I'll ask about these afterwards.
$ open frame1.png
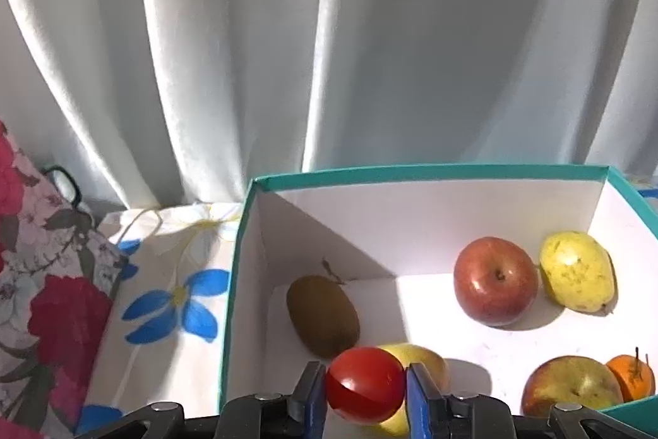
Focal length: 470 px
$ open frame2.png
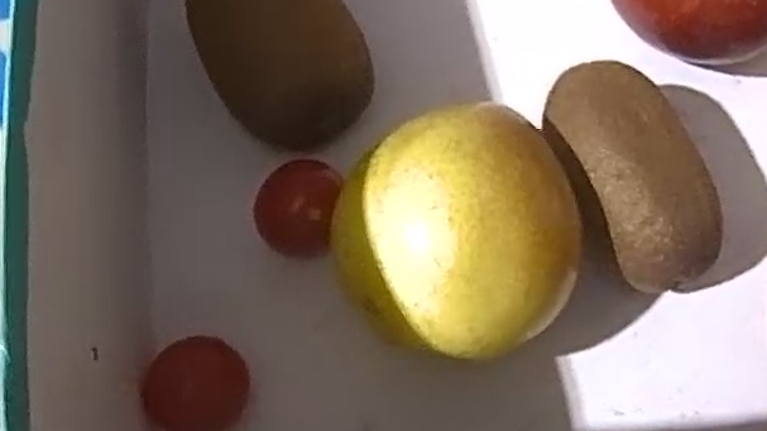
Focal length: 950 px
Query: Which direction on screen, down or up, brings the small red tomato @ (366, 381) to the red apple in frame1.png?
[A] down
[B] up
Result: [B] up
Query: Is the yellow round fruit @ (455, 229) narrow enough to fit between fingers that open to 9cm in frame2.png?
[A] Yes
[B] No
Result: [A] Yes
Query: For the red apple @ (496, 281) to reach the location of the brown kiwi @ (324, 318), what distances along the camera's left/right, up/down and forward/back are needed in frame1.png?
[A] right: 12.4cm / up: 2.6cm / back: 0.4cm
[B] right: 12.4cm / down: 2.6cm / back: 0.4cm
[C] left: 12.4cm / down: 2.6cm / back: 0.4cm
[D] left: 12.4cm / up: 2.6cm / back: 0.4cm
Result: [C] left: 12.4cm / down: 2.6cm / back: 0.4cm
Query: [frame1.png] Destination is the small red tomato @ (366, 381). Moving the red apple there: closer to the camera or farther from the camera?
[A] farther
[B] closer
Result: [B] closer
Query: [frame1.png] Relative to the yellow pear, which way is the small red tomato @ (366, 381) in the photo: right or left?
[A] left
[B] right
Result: [A] left
